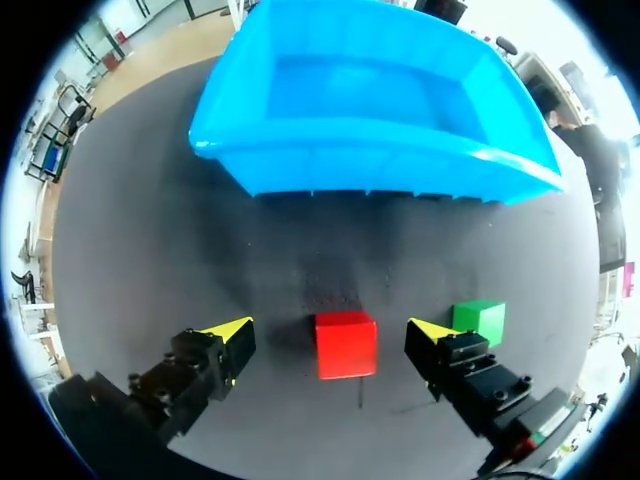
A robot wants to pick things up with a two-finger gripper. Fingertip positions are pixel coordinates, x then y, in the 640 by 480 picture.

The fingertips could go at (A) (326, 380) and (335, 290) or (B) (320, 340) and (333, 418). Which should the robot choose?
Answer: A

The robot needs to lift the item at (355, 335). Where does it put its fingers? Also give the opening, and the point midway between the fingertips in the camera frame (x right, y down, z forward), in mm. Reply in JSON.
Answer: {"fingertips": [[298, 341], [384, 335]], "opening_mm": 50, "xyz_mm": [7, 54, 112]}

